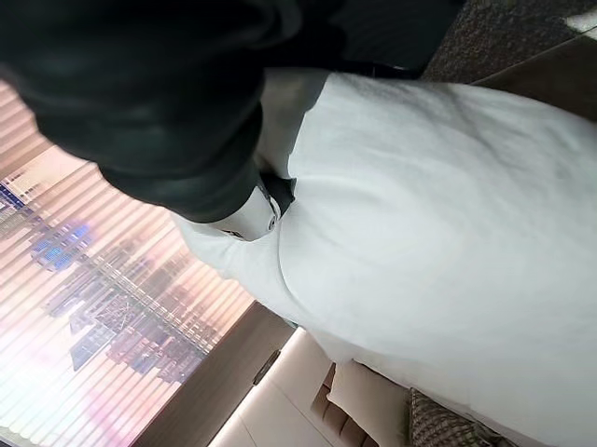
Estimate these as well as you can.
Guess how far the surface at (x=34, y=281) is from the lens. (Unit: metres)
1.34 metres
Give me the range from the camera to the surface at (x=167, y=290). (Unit: metres)
1.66 metres
In this picture, how far from the camera is the surface at (x=124, y=417), in metres?
1.55 metres
what's the real distance the surface at (x=167, y=290) to the surface at (x=49, y=343)
(Unit: metres)
0.56 metres
The surface at (x=172, y=364) is less than 0.9 metres from camera, true? Write 1 for yes and 0 for no.
0
Tell me the distance between the camera and the surface at (x=101, y=212). (Unit: metres)
1.43 metres
How far does the camera sit from the surface at (x=49, y=343), in metres?
1.39 metres
